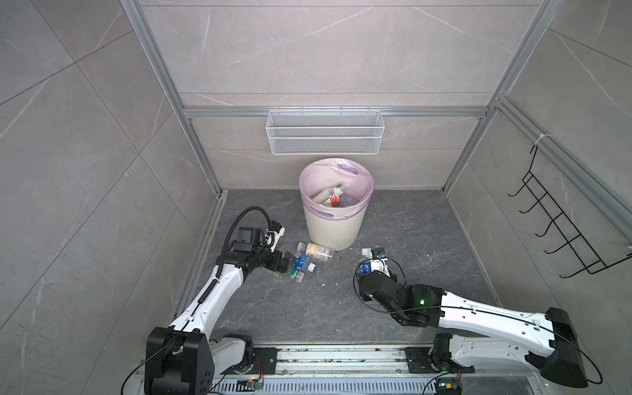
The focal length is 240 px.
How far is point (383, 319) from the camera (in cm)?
83.2
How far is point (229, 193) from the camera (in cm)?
122.6
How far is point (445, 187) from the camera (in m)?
1.24
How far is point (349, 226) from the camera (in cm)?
87.4
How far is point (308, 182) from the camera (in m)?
0.93
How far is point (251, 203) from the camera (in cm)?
117.6
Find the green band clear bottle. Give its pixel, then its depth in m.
(299, 276), 0.885 m
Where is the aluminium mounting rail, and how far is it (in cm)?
(376, 359), 76.5 cm
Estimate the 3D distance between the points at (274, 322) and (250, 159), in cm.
71.2
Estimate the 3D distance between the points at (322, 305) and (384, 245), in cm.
36.7
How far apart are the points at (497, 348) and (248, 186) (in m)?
1.14
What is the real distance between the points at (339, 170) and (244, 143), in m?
0.45
